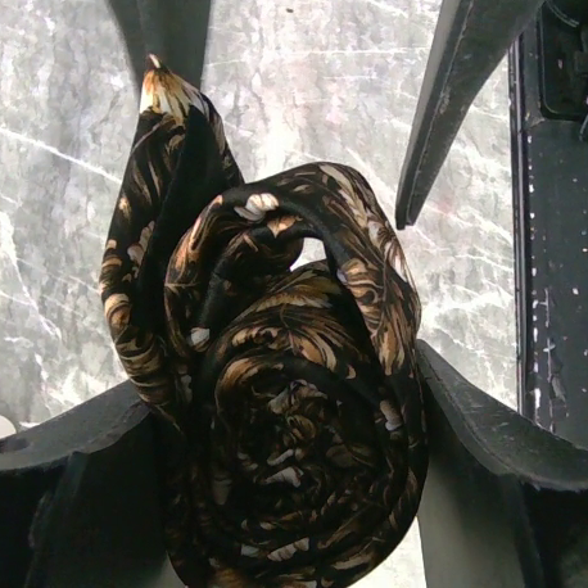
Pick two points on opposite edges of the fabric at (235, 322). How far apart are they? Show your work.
Actual size ≈ 5.5 cm
Edges: (109, 329), (419, 312)
Size in the image = √((419 - 109)² + (329 - 312)²) = 310 px
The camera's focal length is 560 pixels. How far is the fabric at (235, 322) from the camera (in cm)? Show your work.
Depth = focal length · actual size / size in the image = 560 · 5.5 / 310 = 9.9 cm
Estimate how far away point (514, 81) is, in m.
0.415
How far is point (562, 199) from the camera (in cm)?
38.8
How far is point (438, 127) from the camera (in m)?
0.120
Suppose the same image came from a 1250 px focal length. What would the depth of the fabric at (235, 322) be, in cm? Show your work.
Depth = focal length · actual size / size in the image = 1250 · 5.5 / 310 = 22.2 cm
